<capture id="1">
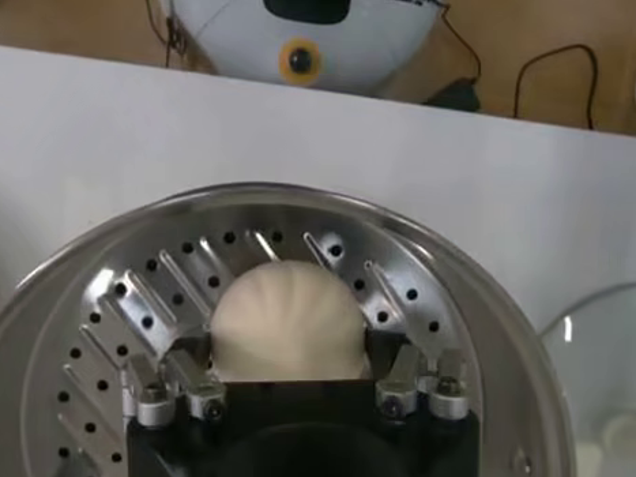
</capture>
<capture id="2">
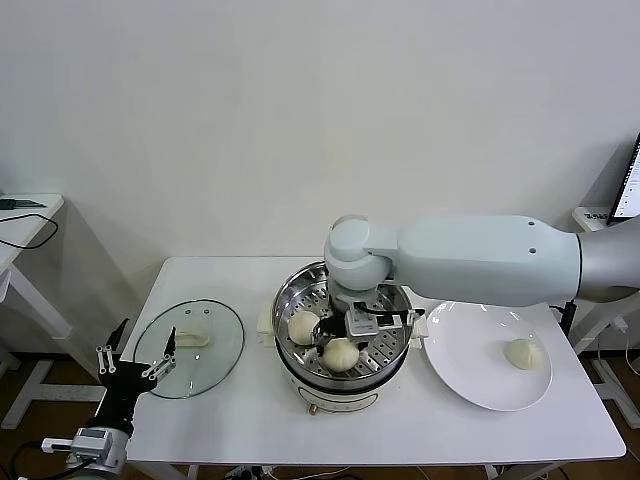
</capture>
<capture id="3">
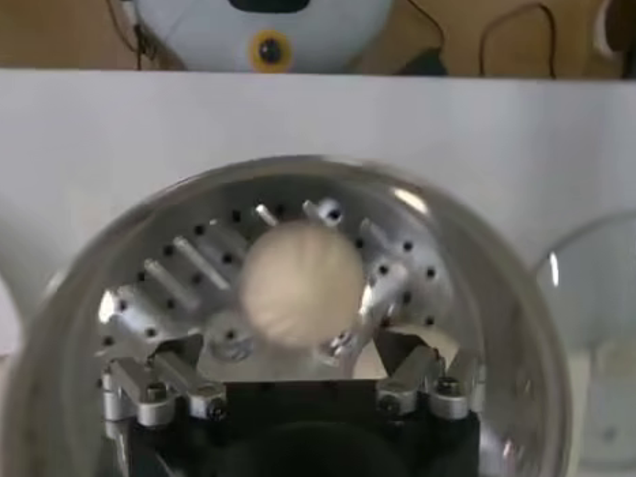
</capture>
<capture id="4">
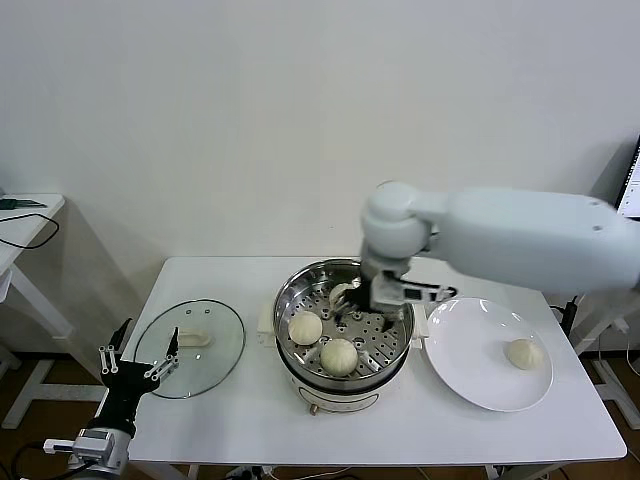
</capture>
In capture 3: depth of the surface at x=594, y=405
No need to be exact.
51 cm

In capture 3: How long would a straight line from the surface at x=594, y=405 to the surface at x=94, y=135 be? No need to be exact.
59 cm

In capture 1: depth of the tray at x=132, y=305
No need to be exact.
25 cm

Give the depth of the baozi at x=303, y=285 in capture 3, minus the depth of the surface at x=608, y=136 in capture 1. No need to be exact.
-21 cm

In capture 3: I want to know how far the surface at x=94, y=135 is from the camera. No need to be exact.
39 cm

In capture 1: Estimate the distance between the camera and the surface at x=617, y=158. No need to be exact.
46 cm

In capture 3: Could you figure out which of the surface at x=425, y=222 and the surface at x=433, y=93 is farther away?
the surface at x=433, y=93

